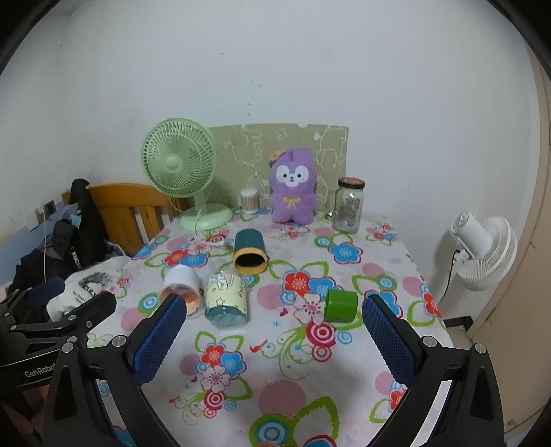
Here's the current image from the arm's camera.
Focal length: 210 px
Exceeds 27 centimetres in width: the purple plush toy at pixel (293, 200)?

No

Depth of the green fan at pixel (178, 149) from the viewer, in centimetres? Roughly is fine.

The camera is 45 centimetres from the green fan at pixel (178, 149).

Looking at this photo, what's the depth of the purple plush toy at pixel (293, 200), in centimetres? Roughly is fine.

It's 58 centimetres away.

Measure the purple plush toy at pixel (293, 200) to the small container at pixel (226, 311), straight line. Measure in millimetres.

About 381 millimetres apart.

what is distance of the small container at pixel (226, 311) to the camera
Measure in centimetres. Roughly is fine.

28 centimetres, roughly.

